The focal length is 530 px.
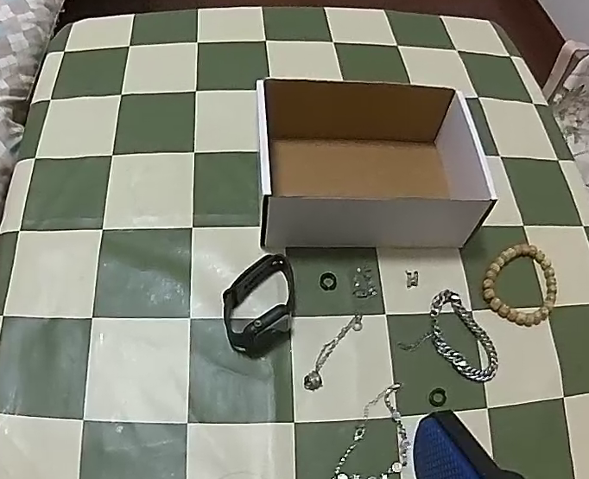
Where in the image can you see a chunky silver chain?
(466, 336)

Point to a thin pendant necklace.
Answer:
[313, 380]

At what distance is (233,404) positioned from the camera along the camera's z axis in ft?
1.16

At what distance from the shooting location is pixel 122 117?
47.5cm

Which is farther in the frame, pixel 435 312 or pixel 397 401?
pixel 435 312

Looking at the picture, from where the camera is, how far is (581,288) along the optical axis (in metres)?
0.43

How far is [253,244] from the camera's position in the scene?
41.9 cm

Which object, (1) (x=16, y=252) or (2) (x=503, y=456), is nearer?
(2) (x=503, y=456)

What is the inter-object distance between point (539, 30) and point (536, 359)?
1.27 m

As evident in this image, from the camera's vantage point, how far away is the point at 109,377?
352mm

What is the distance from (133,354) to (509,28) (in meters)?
1.42

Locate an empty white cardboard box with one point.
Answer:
(371,162)

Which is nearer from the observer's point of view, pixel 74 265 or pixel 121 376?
pixel 121 376

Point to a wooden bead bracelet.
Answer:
(520, 284)

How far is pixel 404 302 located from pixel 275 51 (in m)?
0.30

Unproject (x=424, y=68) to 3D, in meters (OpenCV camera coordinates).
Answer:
(0.147, -0.184, 0.549)

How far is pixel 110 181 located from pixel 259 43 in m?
0.23

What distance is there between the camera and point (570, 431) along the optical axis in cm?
36.5

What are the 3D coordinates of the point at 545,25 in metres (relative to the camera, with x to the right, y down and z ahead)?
(0.733, -0.593, 1.296)

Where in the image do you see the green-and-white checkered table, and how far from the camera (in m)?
(155, 382), 0.354 m

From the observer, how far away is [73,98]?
48.4cm

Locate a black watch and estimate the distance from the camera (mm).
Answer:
(261, 306), 392 mm

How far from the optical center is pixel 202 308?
15.24 inches
